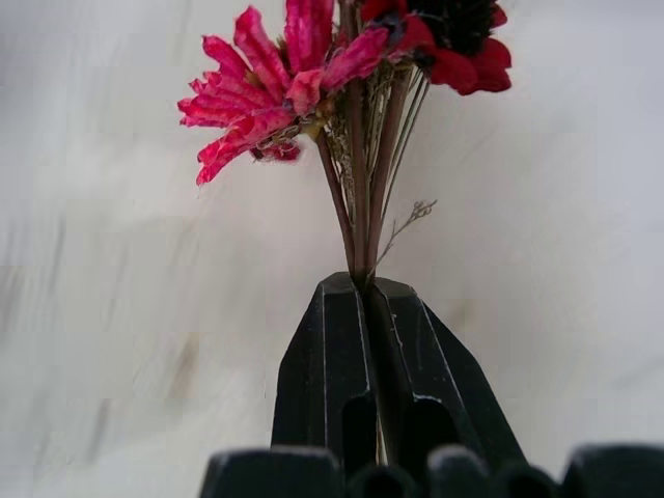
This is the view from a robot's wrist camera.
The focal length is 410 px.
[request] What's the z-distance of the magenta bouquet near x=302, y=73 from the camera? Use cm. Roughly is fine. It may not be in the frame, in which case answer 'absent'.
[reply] 8
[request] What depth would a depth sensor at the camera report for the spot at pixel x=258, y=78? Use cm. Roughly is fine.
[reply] 9
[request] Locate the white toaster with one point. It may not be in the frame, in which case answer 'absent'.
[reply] absent
